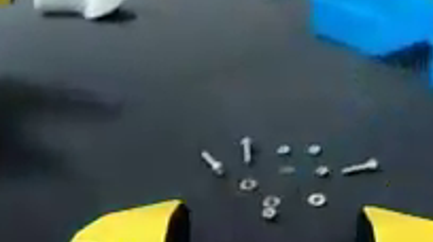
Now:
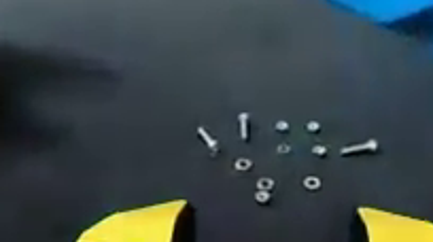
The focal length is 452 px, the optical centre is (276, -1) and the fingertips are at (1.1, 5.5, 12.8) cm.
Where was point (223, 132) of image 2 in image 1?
[227, 156]
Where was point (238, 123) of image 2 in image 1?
[241, 147]
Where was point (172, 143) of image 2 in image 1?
[177, 166]
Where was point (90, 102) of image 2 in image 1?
[92, 131]
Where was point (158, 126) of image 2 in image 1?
[162, 151]
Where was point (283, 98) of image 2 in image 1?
[283, 123]
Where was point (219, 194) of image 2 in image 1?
[226, 212]
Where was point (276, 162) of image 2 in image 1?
[281, 182]
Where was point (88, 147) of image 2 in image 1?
[92, 173]
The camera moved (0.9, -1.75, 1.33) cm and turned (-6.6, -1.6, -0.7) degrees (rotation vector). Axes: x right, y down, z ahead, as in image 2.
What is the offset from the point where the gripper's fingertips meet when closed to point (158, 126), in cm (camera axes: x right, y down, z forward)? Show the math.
In image 1: (162, 151)
Lens distortion: too large to triangulate
Depth ≈ 30.6 cm
Right of the camera ≈ -8.5 cm
Down from the camera ≈ 9.1 cm
From the fingertips = (right, down, depth) - fingertips = (-8.5, 9.1, 30.6) - (1.1, 5.5, 12.8) = (-9.6, 3.6, 17.8) cm
If I closed now, would that point be between the fingertips? no
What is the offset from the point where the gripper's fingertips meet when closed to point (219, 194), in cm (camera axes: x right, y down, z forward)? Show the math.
In image 1: (226, 212)
Lens distortion: too large to triangulate
Depth ≈ 25.1 cm
Right of the camera ≈ -3.4 cm
Down from the camera ≈ 11.7 cm
From the fingertips = (right, down, depth) - fingertips = (-3.4, 11.7, 25.1) - (1.1, 5.5, 12.8) = (-4.5, 6.2, 12.3) cm
If I closed now, would that point be between the fingertips? no
